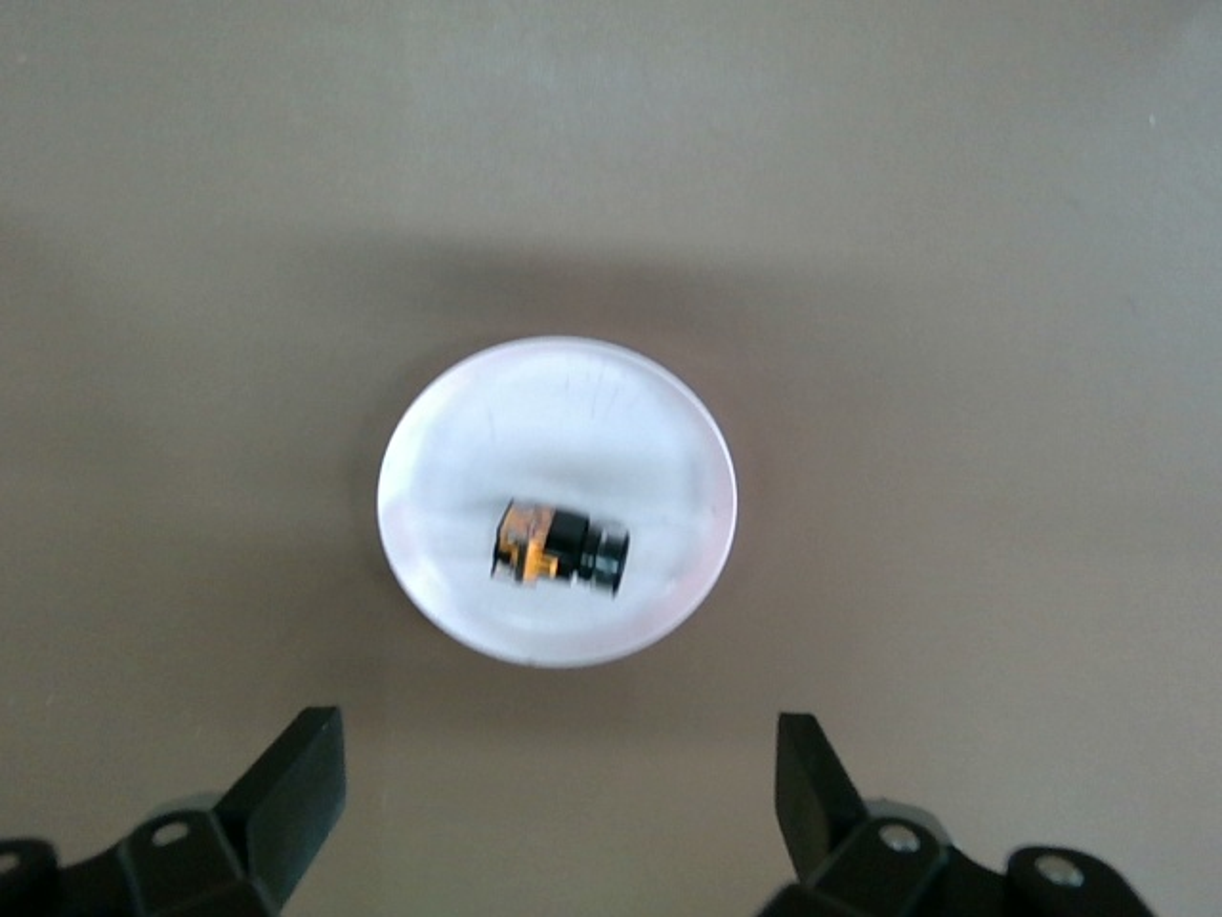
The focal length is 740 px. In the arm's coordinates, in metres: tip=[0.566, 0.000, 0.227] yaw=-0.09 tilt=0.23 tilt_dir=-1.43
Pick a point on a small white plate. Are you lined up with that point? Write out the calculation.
Small white plate: pixel (579, 425)
Where the gripper would land: (565, 428)
Gap right in the picture ~ 0.008 m
Gap up in the picture ~ 0.002 m
Picture right, in the arm's axes = (cos(yaw), sin(yaw)) = (cos(-0.09), sin(-0.09)) = (0.996, -0.090)
Picture up, in the arm's axes = (-sin(yaw), cos(yaw)) = (0.090, 0.996)
Move = gap right * picture right + gap up * picture up = 0.008 * (0.996, -0.090) + 0.002 * (0.090, 0.996) = (0.008, 0.001) m
Target = tip + move = (0.566, 0.000) + (0.008, 0.001) = (0.574, 0.001) m
Distance to move = sqrt(0.008**2 + 0.001**2) = 0.008 m
Lined up (within 0.02 m)? 0.008 < 0.02, so yes
